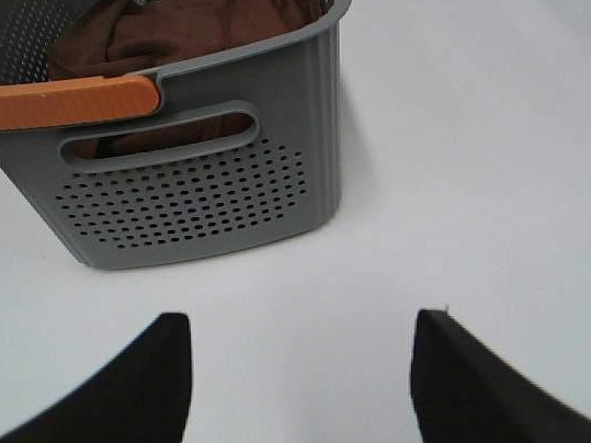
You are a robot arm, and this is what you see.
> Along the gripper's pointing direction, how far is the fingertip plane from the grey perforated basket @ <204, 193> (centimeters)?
approximately 25.4cm
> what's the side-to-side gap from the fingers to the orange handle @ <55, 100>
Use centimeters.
left 12.7cm
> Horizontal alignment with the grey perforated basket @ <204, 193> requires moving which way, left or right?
left
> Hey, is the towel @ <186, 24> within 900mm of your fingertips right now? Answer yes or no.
yes
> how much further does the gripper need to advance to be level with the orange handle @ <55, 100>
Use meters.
approximately 0.191m
